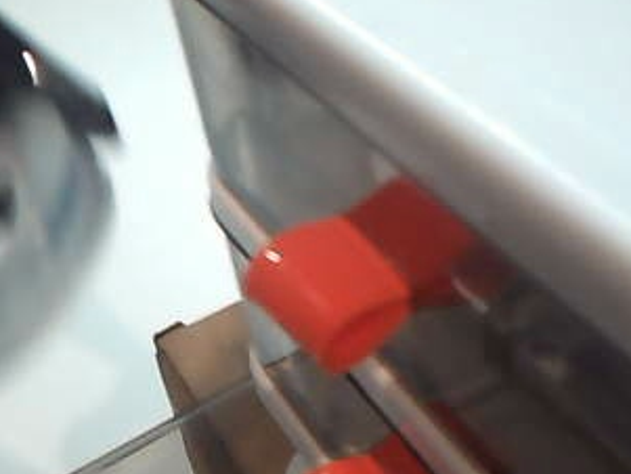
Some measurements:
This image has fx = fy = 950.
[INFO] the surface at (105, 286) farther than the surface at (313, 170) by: 30.0 centimetres
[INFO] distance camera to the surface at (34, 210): 12.8 centimetres
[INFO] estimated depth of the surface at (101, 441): 36.5 centimetres
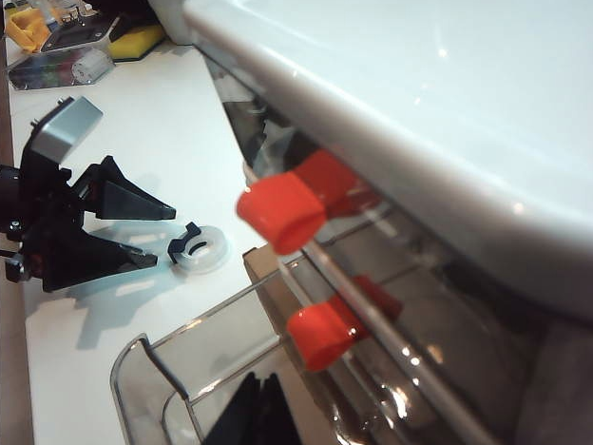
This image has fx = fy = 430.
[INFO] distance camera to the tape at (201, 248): 40.6 centimetres
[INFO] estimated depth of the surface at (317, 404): 27.6 centimetres
